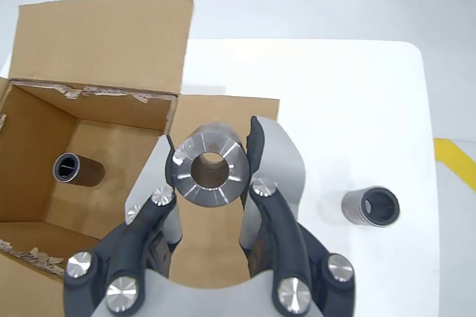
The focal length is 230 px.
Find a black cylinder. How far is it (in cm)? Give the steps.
Pixel: (71, 168)
Endpoints: (76, 184), (80, 156)
Span in the image = sqrt((80 - 76)^2 + (184 - 156)^2) = 28 px
Physical span ≈ 4.9 cm
Distance = focal length * physical span / span in the image = 230 * 4.9 / 28 = 40.2 cm
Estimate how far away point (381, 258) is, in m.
0.315
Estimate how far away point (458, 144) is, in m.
0.836
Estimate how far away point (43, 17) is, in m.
0.330
